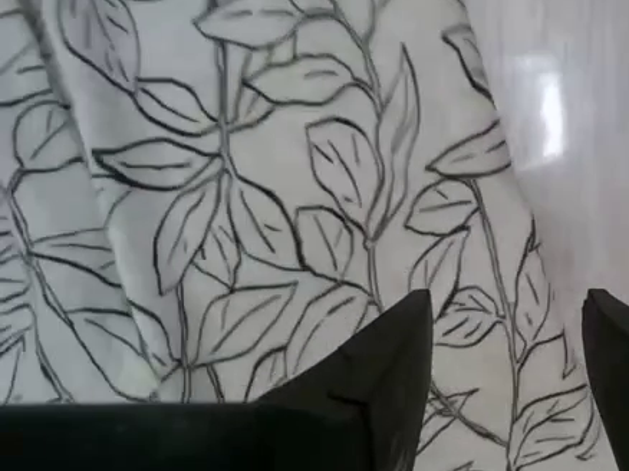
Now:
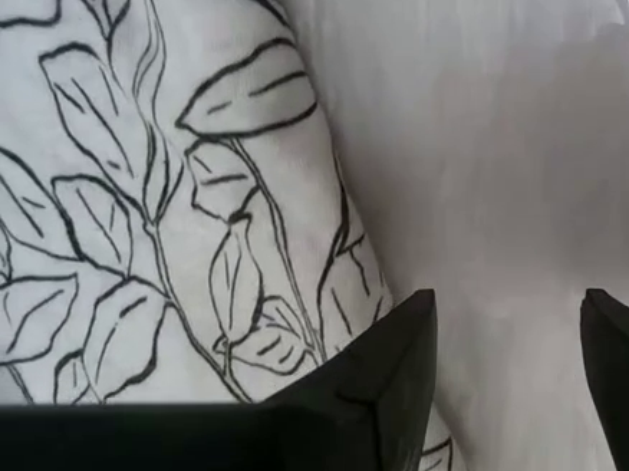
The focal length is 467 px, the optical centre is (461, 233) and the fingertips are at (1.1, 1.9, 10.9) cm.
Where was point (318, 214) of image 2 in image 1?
[520, 224]
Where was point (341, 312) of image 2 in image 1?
[532, 289]
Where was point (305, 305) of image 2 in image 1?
[504, 285]
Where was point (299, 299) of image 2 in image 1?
[499, 282]
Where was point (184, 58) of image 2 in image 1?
[443, 128]
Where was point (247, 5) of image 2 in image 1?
[485, 100]
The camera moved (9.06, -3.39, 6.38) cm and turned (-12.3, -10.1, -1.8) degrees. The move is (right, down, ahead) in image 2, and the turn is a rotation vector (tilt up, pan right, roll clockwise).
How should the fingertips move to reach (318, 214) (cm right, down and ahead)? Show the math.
Same point in image 1: (520, 224)
Lens distortion: small
With the camera's turn undone = (520, 224) rotated by (12.3, 10.1, 1.8) degrees = (612, 122)
Parallax in x = 612 - 318 = 294 px
Pixels from centre = 612 - 461 = 151 px
Depth = (focal length × move right - pixels from centre × move ahead) / parallax = (467 × 9.06 - 151 × 6.38) / 294 = (4231.02 - 963.38) / 294 = 3267.64 / 294 = 11.1 cm
Right of the camera = (x - centre x) × depth / focal length = (318 - 461) × 11.1 / 467 = -3.4 cm
Down from the camera = (y - centre y) × depth / focal length = (214 - 233) × 11.1 / 467 = -0.5 cm
Offset = (right, down, depth) - fingertips = (-3.4, -0.5, 11.1) - (1.1, 1.9, 10.9) = (-4.5, -2.4, 0.2) cm
Is that point where the fingertips would close? no
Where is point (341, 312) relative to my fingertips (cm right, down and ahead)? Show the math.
Same point in image 1: (532, 289)
Lens distortion: small
With the camera's turn undone = (532, 289) rotated by (12.3, 10.1, 1.8) degrees = (619, 192)
Parallax in x = 619 - 341 = 278 px
Pixels from centre = 619 - 461 = 158 px
Depth = (focal length × move right - pixels from centre × move ahead) / parallax = (467 × 9.06 - 158 × 6.38) / 278 = (4231.02 - 1008.04) / 278 = 3222.98 / 278 = 11.6 cm
Right of the camera = (x - centre x) × depth / focal length = (341 - 461) × 11.6 / 467 = -3.0 cm
Down from the camera = (y - centre y) × depth / focal length = (312 - 233) × 11.6 / 467 = 2.0 cm
Offset = (right, down, depth) - fingertips = (-3.0, 2.0, 11.6) - (1.1, 1.9, 10.9) = (-4.1, 0.1, 0.7) cm
Is that point where the fingertips would close? maybe
